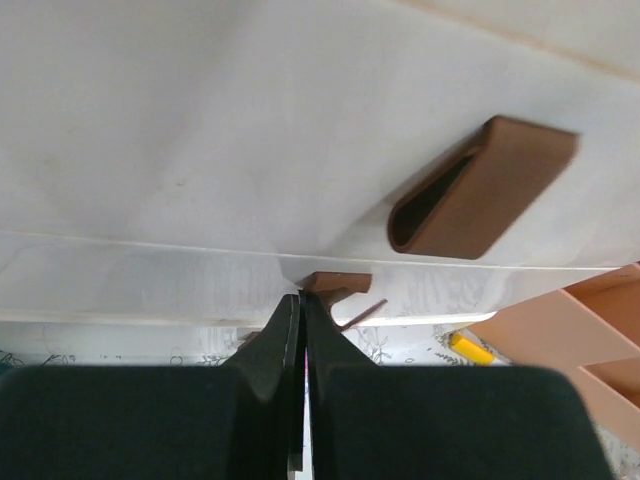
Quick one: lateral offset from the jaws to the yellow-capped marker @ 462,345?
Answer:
110 mm to the right
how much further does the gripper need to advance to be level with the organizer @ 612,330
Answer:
42 mm
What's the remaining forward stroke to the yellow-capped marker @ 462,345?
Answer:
60 mm
